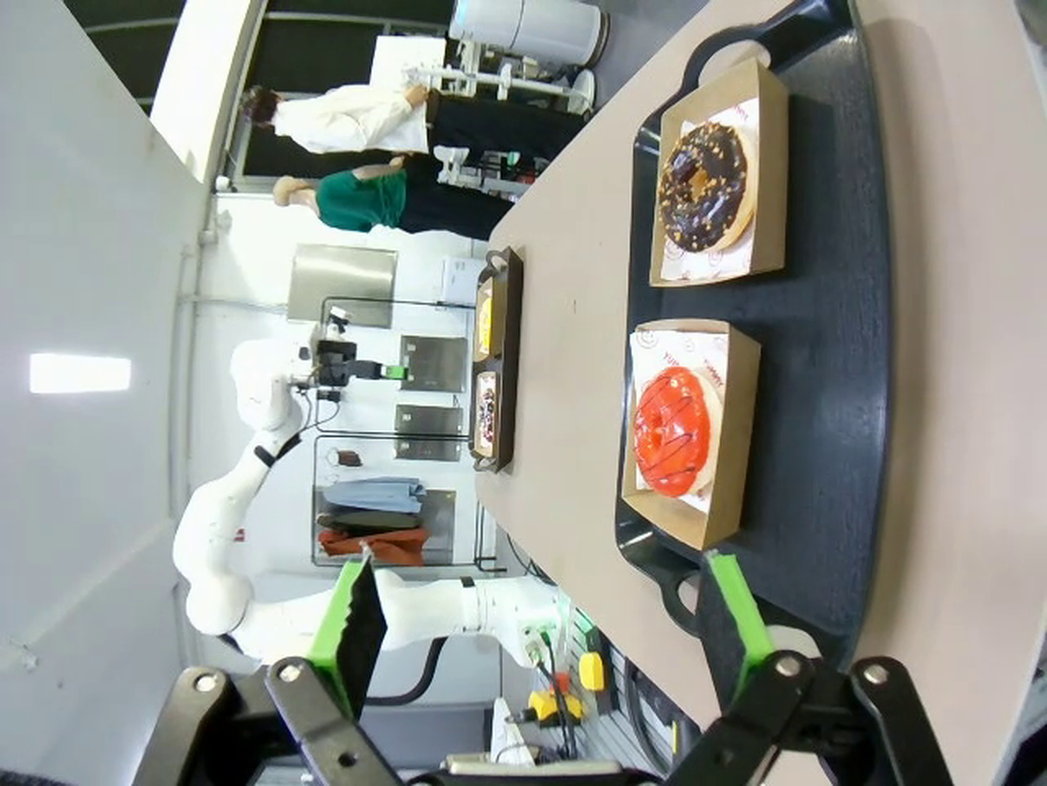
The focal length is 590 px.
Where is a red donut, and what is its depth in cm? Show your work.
Pixel: (674, 429)
Edge pixels: (672, 367), (672, 496)
Size in pixels = 496 - 367 = 129 px
Physical size ≈ 8.9 cm
Distance = focal length × physical size / size in pixels = 590 × 8.9 / 129 = 40.7 cm
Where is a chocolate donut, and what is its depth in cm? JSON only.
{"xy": [707, 182], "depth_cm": 36.4}
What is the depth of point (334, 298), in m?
4.363
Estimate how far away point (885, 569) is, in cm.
25.2
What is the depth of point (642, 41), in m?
2.247
